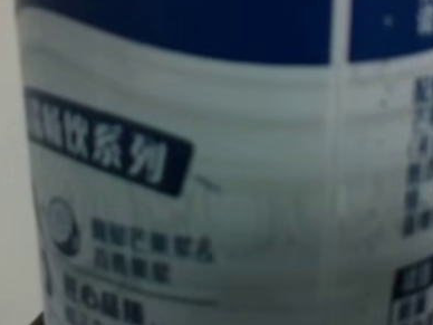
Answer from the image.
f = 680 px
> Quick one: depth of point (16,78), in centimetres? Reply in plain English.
32.5 centimeters, roughly.
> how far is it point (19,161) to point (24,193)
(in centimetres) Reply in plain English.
Looks like 1.5 centimeters.
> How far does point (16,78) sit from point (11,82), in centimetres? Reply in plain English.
Around 0.3 centimeters.
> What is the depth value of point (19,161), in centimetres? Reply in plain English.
Close to 31.8 centimeters.
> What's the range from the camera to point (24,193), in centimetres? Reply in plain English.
Its depth is about 31.7 centimeters.
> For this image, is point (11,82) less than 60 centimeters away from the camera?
yes
